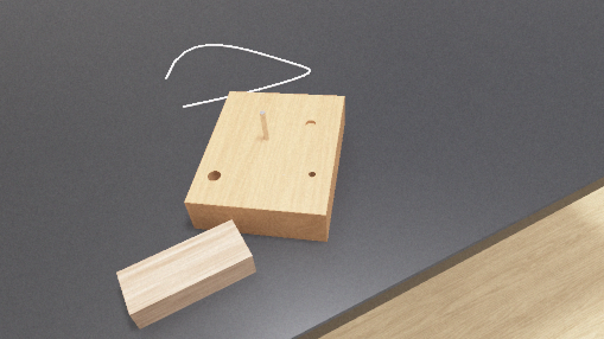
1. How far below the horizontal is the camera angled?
47 degrees
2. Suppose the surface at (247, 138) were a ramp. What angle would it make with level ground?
0 degrees
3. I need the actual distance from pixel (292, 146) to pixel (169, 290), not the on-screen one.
9 inches
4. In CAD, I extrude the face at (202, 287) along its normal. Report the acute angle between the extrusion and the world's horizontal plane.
1 degree
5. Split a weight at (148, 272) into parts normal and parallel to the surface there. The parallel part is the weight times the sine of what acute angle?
0 degrees
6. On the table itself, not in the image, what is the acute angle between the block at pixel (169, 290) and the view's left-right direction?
29 degrees
